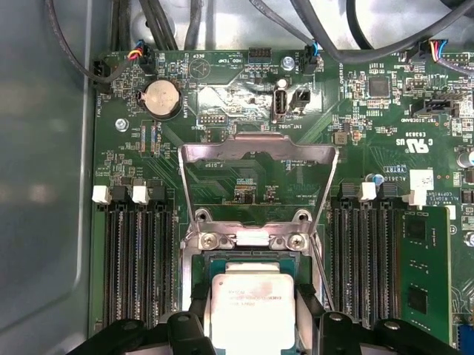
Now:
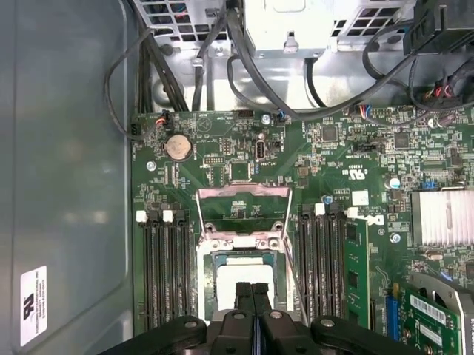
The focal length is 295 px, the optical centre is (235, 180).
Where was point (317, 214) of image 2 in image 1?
[364, 198]
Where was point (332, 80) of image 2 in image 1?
[378, 17]
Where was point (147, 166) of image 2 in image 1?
[117, 124]
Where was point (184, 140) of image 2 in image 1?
[169, 88]
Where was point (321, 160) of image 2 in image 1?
[365, 123]
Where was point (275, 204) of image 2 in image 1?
[298, 185]
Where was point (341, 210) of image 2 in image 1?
[396, 195]
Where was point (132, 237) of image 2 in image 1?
[91, 225]
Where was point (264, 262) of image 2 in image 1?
[280, 270]
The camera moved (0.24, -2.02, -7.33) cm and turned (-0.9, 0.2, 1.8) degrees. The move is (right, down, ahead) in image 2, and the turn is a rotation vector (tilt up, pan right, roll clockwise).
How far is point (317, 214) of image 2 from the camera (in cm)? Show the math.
Same point in image 1: (364, 198)
Lens distortion: small
Without the rotation = (364, 198) rotated by (0.9, -0.2, -1.8) degrees = (363, 189)
Parallax in x = 363 - 317 = 46 px
Pixels from centre = 363 - 235 = 128 px
Depth = (focal length · move right - pixels from centre · move ahead) / parallax = (295 · 0.24 - 128 · (-7.33)) / 46 = (70.8 - (-938.24)) / 46 = 1009.04 / 46 = 21.9 cm
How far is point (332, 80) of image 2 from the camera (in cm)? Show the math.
Same point in image 1: (378, 17)
Lens distortion: small
Without the rotation = (378, 17) rotated by (0.9, -0.2, -1.8) degrees = (373, 7)
Parallax in y = 7 - 80 = -73 px
Pixels from centre = 7 - 180 = -173 px
Depth = (focal length · move down - pixels from centre · move ahead) / parallax = (295 · (-2.02) - (-173) · (-7.33)) / (-73) = (-595.9 - 1268.09) / (-73) = -1863.99 / (-73) = 25.5 cm
